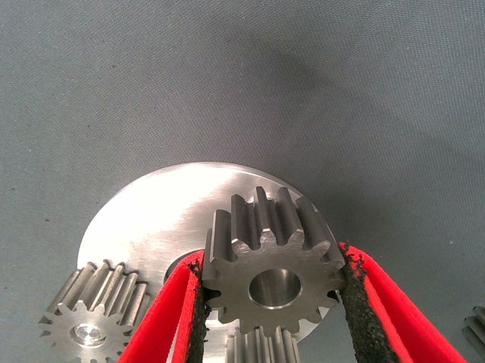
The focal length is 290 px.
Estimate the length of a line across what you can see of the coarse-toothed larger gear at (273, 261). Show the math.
Real size: about 4.2 cm
Endpoints: (273, 199), (273, 333)
Size in pixels = 333 - 199 = 134 px
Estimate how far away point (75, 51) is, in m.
0.11
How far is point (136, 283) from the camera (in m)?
0.15
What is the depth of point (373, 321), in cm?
6.8
